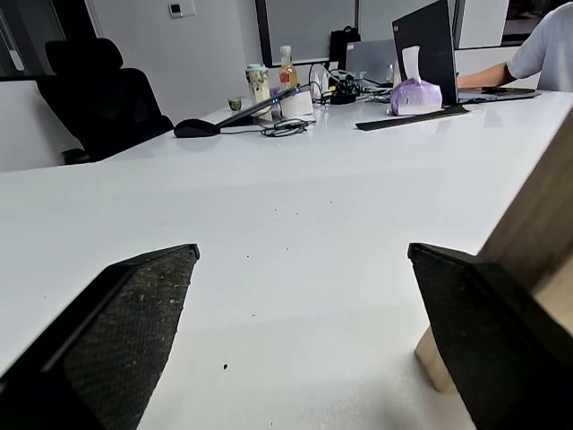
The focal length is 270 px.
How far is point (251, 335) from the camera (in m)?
0.13
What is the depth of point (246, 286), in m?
0.16
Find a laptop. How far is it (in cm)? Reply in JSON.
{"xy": [408, 35], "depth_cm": 78.6}
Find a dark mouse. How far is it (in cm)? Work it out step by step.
Position in the image: (190, 127)
Edge pixels: (175, 128), (219, 128)
Span in pixels = 219 − 175 = 44 px
Real span ≈ 9.8 cm
Distance = focal length × real span / span in pixels = 270 × 9.8 / 44 = 60.1 cm
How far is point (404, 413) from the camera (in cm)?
9.9
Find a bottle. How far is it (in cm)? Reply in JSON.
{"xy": [287, 73], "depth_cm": 88.9}
